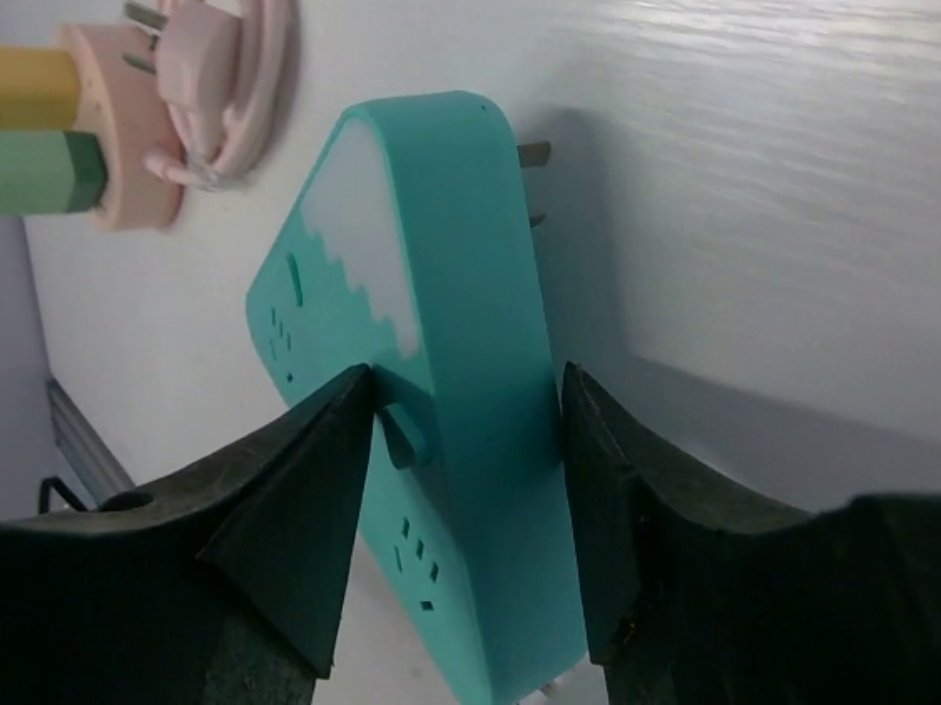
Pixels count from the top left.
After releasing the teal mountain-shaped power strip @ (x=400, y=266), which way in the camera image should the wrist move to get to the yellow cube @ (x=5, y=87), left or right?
Left.
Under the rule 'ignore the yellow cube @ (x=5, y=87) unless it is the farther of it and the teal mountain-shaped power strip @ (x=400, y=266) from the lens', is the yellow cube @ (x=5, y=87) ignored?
No.
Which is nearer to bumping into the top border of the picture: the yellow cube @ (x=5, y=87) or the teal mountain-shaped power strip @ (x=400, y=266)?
The yellow cube.
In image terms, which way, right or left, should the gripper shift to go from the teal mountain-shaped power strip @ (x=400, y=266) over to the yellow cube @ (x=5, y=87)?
Left.
